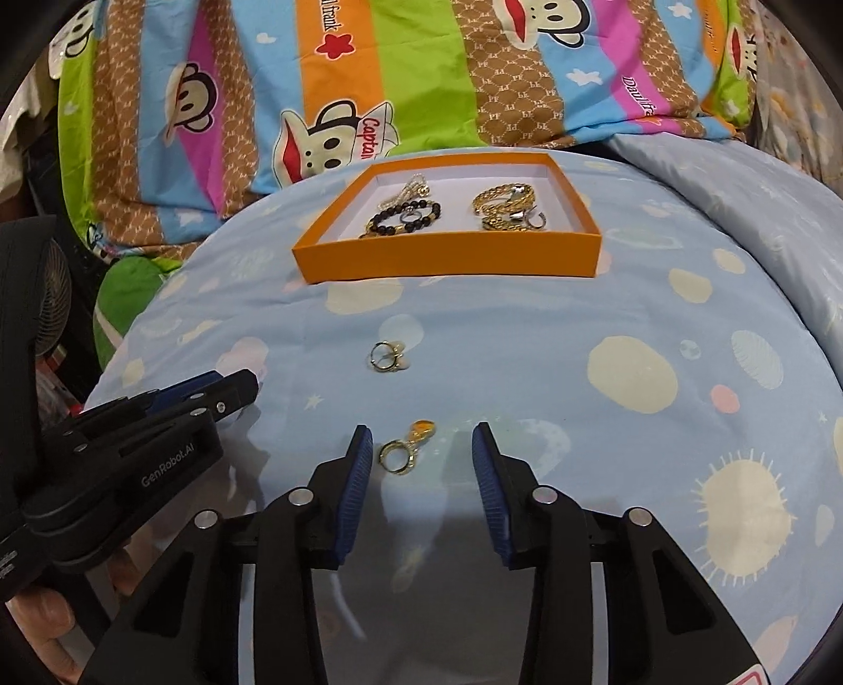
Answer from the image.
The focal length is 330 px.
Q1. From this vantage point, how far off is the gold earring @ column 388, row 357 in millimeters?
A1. 169

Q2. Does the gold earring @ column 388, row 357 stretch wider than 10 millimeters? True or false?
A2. true

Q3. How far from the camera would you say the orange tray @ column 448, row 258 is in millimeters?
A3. 199

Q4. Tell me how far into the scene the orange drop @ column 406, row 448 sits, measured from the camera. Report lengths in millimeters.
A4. 132

